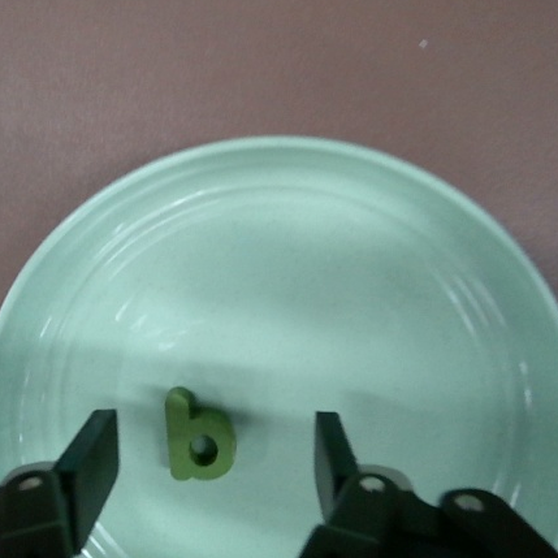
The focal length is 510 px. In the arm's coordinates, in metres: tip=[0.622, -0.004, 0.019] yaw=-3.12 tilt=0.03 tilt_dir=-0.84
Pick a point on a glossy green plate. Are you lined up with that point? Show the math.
Glossy green plate: at (286, 279)
Going straight down, the gripper lands at: (217, 435)
Gap right in the picture ≈ 0.026 m
Gap up in the picture ≈ 0.054 m
Picture right, in the arm's axes = (cos(yaw), sin(yaw)) = (cos(-3.12), sin(-3.12)) = (-1.000, -0.022)
Picture up, in the arm's axes = (-sin(yaw), cos(yaw)) = (0.022, -1.000)
Move = gap right · picture right + gap up · picture up = 0.026 · (-1.000, -0.022) + 0.054 · (0.022, -1.000) = (-0.025, -0.055) m
New position = tip + move = (0.622, -0.004) + (-0.025, -0.055) = (0.597, -0.059) m
Distance to move = √((-0.025)² + (-0.055)²) = 0.060 m
Lined up (within 0.02 m)? 0.060 ≥ 0.02, so no
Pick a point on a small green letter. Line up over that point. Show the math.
Small green letter: at (199, 432)
Going straight down, the gripper lands at: (217, 435)
Gap right in the picture ≈ -0.006 m
Gap up in the picture ≈ 0.002 m
Picture right, in the arm's axes = (cos(yaw), sin(yaw)) = (cos(-3.12), sin(-3.12)) = (-1.000, -0.022)
Picture up, in the arm's axes = (-sin(yaw), cos(yaw)) = (0.022, -1.000)
Move = gap right · picture right + gap up · picture up = -0.006 · (-1.000, -0.022) + 0.002 · (0.022, -1.000) = (0.006, -0.002) m
New position = tip + move = (0.622, -0.004) + (0.006, -0.002) = (0.628, -0.006) m
Distance to move = √(0.006² + (-0.002)²) = 0.006 m
Lined up already (within 0.02 m)? 0.006 < 0.02, so yes
